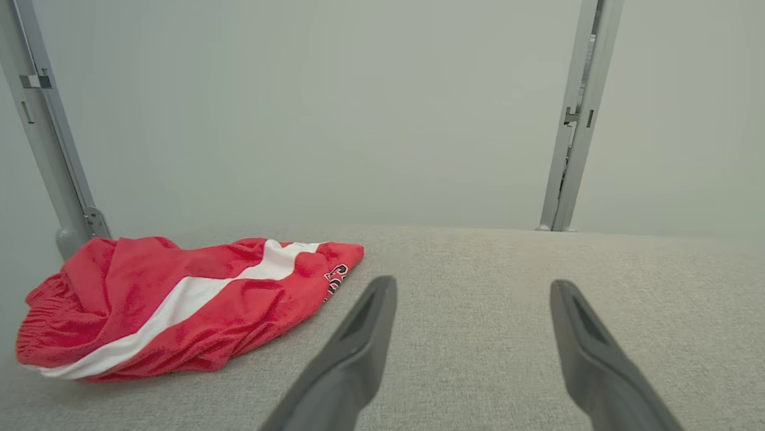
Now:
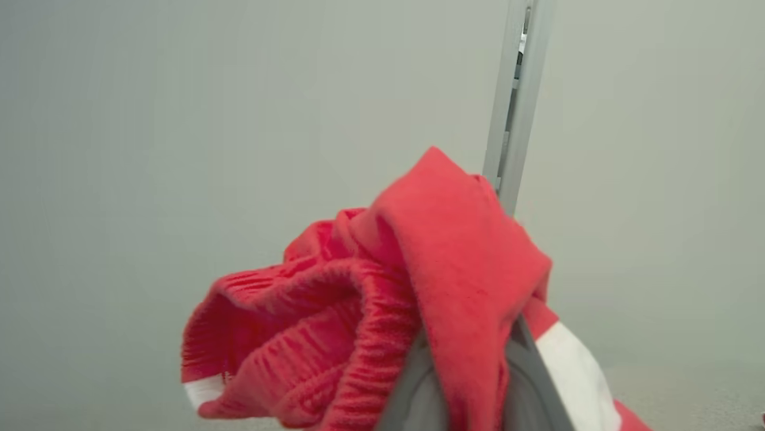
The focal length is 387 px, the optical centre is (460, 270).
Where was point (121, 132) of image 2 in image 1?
[272, 31]
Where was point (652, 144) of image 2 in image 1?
[753, 26]
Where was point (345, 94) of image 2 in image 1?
out of view
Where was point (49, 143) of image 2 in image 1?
[221, 42]
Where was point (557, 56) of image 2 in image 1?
out of view
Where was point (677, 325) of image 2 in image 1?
out of view
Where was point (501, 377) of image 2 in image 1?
moved
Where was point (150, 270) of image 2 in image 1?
[294, 150]
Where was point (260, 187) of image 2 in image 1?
[377, 78]
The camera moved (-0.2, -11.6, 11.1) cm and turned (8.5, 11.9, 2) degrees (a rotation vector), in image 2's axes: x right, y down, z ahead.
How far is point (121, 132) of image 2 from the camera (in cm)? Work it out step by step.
Match in image 1: (272, 31)
Lens distortion: too large to triangulate
Depth ≈ 53.3 cm
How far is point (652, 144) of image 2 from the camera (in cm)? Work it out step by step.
Match in image 1: (753, 26)
Lens distortion: too large to triangulate
Depth ≈ 77.6 cm
